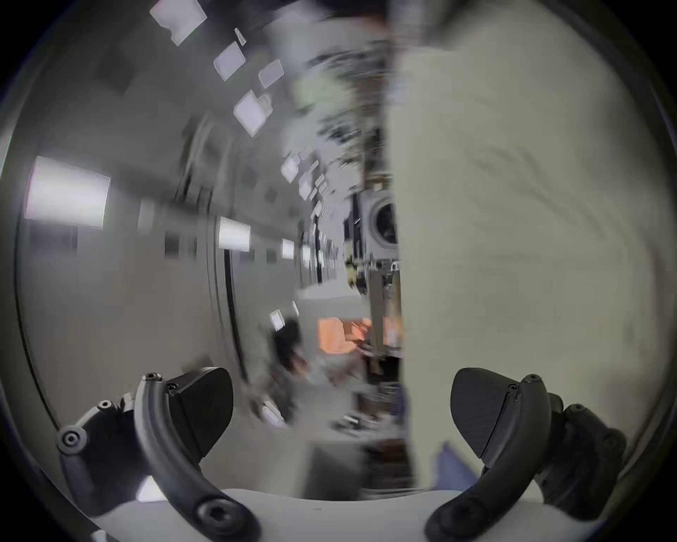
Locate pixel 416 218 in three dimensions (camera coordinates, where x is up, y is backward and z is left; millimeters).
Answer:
(175, -615, -257)

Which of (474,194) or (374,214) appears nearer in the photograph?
(474,194)

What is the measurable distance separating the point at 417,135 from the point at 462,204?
29.1cm

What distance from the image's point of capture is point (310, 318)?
6.644 m

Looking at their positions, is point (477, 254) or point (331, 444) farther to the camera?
point (331, 444)

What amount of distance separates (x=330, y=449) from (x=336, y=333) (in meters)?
3.685

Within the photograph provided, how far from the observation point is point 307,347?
662.9 centimetres

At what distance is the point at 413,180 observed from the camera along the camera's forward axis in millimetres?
580

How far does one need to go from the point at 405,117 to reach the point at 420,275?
539 mm

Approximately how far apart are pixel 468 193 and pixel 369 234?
132.6 centimetres

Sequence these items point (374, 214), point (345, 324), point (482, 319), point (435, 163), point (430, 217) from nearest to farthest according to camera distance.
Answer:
point (482, 319) → point (435, 163) → point (430, 217) → point (374, 214) → point (345, 324)

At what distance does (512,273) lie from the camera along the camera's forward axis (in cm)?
20.0

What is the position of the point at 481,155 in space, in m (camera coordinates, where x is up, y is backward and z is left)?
(0.174, -0.218, -0.214)

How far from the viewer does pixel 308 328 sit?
6.644 metres

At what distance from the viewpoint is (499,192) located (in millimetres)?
202

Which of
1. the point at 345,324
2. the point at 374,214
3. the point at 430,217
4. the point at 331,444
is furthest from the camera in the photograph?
the point at 345,324

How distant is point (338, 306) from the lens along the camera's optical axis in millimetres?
6561

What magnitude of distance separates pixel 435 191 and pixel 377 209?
122.2 cm

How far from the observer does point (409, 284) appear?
88.2 cm

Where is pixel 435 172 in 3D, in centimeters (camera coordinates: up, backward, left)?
(23.1, -39.9, -22.6)

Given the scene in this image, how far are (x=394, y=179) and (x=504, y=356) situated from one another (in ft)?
2.747

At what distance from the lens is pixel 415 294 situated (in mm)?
776

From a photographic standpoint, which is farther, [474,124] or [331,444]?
[331,444]
